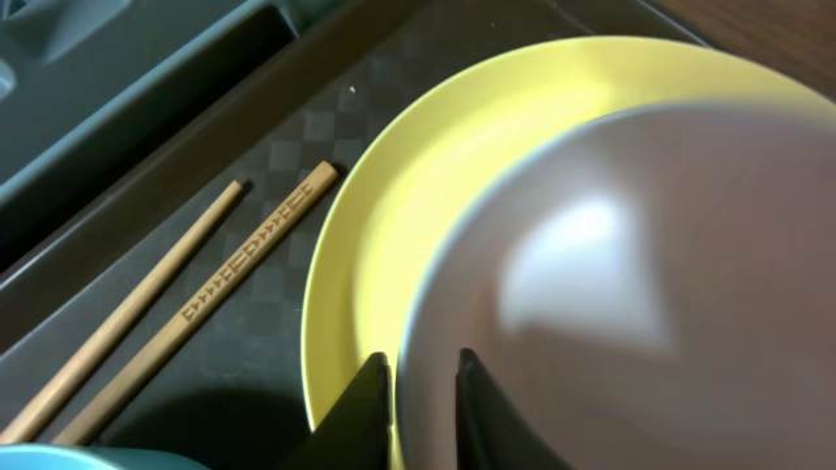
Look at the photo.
The along-axis distance from the fingertips to the chopstick located at (42, 409) works out to 3.3cm.
To center on the chopstick located at (42, 409), the arm must translate left.
